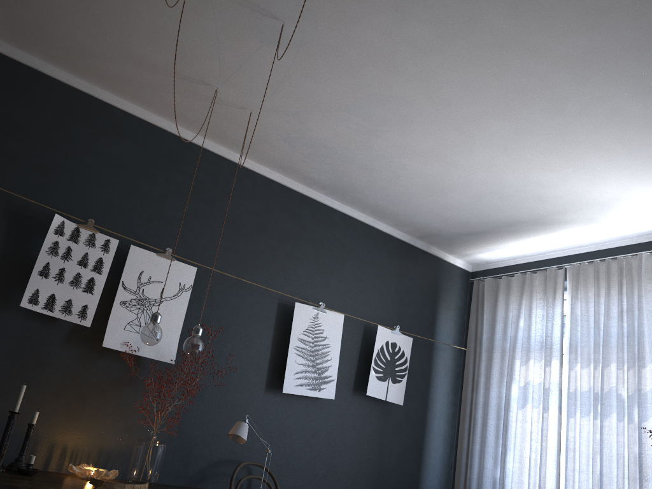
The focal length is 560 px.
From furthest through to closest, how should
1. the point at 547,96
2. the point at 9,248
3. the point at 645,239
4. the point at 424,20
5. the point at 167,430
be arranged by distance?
the point at 645,239 → the point at 167,430 → the point at 9,248 → the point at 547,96 → the point at 424,20

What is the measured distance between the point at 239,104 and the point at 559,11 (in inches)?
74.7

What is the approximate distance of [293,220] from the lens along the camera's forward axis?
4411 millimetres

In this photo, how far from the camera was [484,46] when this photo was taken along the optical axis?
2.70m

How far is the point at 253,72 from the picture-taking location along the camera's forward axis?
3195 millimetres

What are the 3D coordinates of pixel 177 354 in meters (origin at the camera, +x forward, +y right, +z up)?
(3.68, -0.97, -0.66)

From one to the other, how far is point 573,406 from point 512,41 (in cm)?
272

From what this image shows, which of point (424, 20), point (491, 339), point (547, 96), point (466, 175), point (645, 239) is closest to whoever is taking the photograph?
point (424, 20)

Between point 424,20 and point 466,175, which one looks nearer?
point 424,20

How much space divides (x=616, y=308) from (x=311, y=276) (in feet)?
7.44

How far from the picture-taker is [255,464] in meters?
3.78

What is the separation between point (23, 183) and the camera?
3.30m

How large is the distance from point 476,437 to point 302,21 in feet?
11.9

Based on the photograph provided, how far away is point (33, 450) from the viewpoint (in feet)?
10.2

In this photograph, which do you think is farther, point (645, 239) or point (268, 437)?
point (645, 239)

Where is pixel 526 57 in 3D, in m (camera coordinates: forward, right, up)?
(2.72, 0.97, 0.94)

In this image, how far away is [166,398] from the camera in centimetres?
359

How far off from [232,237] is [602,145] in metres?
2.47

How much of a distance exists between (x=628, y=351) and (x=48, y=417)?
373cm

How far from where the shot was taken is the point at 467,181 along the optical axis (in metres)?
3.97

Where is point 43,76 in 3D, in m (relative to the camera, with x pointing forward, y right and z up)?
(3.46, -1.73, 1.09)

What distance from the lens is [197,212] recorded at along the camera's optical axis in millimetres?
3933

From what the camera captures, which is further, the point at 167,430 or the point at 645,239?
the point at 645,239
